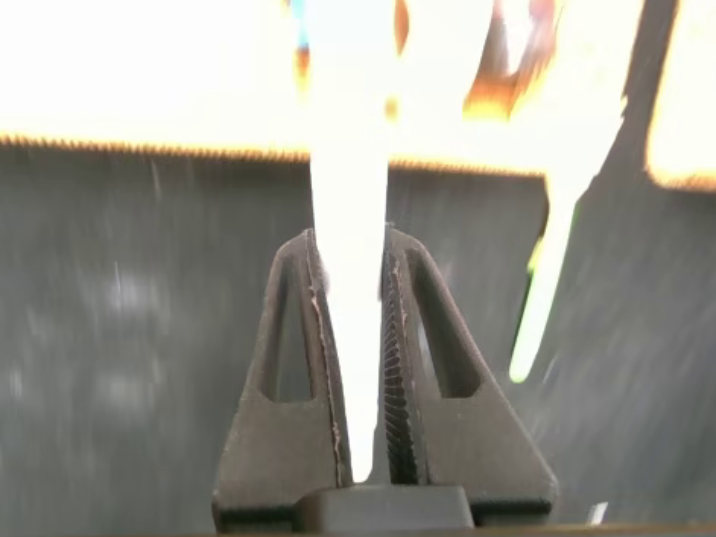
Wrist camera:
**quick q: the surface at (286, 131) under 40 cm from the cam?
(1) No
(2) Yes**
(2) Yes

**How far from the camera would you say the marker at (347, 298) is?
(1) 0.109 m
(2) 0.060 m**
(1) 0.109 m

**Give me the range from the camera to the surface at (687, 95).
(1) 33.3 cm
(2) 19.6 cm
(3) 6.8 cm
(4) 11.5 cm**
(1) 33.3 cm

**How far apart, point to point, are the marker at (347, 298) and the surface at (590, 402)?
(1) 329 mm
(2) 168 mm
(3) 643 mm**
(1) 329 mm

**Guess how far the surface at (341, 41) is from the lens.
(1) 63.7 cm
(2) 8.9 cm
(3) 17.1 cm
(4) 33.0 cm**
(2) 8.9 cm

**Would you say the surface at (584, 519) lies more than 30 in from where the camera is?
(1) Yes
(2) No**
(2) No

